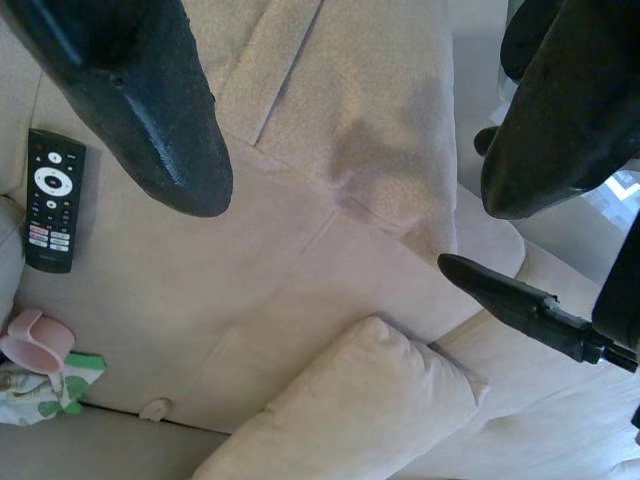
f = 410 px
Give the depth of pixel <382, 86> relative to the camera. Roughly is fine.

Pixel <382, 86> appears at a camera distance of 0.27 m.

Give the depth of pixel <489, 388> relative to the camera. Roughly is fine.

Pixel <489, 388> appears at a camera distance of 0.71 m.

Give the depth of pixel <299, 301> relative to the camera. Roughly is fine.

Pixel <299, 301> appears at a camera distance of 0.54 m.

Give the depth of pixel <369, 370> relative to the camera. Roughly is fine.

Pixel <369, 370> appears at a camera distance of 0.55 m.

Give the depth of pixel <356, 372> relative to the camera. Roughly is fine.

Pixel <356, 372> appears at a camera distance of 0.56 m.

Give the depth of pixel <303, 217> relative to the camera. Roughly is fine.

Pixel <303, 217> appears at a camera distance of 0.42 m.

